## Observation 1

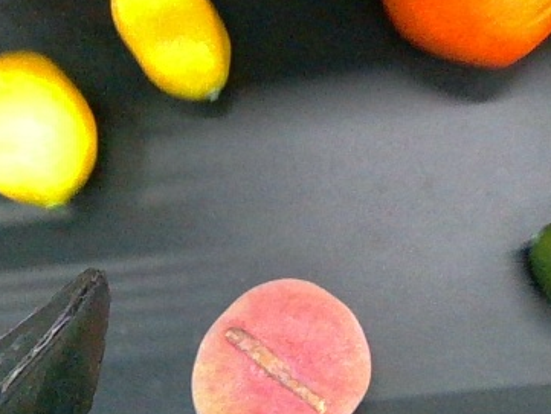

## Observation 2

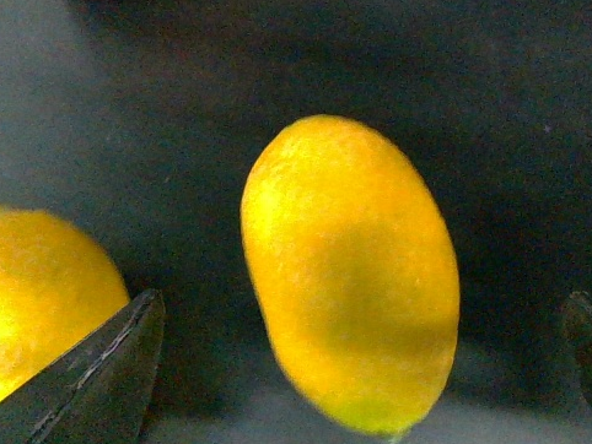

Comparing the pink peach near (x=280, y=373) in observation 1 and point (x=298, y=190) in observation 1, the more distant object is point (x=298, y=190) in observation 1.
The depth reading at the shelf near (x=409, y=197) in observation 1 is 30 cm.
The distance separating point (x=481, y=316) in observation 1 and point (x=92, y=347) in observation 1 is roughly 22 cm.
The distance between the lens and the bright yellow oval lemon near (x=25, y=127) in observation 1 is 29 cm.
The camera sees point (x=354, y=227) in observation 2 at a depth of 11 cm.
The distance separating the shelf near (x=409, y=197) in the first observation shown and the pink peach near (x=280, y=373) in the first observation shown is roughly 10 cm.
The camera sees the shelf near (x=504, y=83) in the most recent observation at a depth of 17 cm.
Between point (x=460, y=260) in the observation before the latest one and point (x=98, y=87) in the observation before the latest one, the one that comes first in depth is point (x=460, y=260) in the observation before the latest one.
